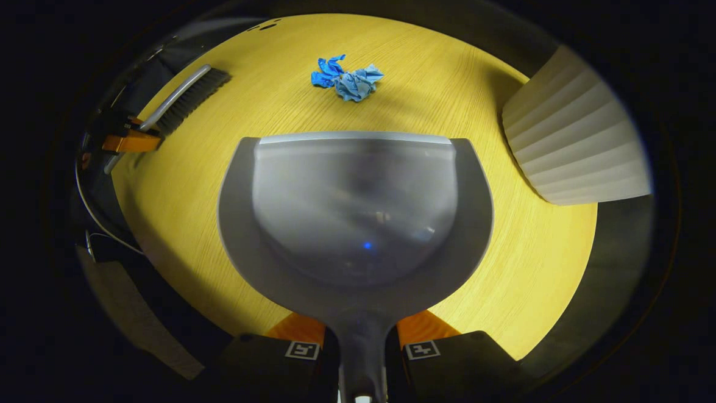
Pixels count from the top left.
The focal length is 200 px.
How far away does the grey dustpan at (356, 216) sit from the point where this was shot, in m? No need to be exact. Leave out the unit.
0.15

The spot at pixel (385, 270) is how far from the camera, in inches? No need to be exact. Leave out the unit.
6

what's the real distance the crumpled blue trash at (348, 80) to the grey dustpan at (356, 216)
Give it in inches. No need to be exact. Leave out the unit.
6

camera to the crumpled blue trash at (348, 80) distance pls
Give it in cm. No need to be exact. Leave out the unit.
16

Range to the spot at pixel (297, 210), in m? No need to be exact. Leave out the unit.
0.15

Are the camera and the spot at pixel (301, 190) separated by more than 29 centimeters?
No.

